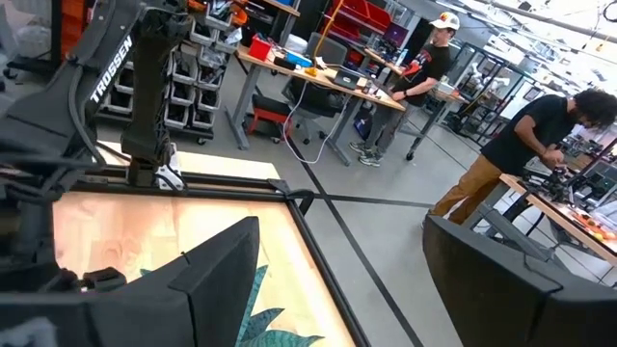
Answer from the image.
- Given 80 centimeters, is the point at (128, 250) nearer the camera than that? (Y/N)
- Y
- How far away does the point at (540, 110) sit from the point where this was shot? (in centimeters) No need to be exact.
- approx. 216 centimeters
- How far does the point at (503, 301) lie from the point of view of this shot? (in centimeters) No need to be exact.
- approx. 7 centimeters
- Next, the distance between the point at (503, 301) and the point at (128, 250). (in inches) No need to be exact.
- approx. 25 inches
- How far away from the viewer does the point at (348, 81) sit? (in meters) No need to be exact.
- approx. 2.86 meters
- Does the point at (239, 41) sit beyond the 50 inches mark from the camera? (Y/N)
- Y
